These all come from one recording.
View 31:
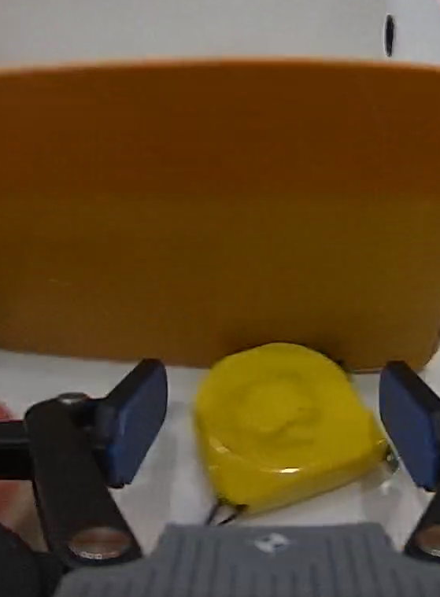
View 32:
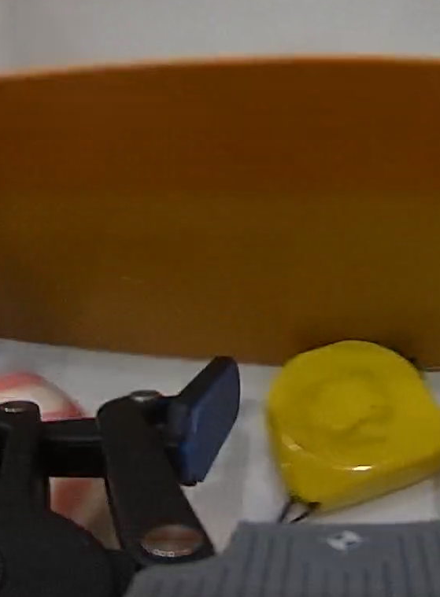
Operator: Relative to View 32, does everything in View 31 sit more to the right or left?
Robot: left
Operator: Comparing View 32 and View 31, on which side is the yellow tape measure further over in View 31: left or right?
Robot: left
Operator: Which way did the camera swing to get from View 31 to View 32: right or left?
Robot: left
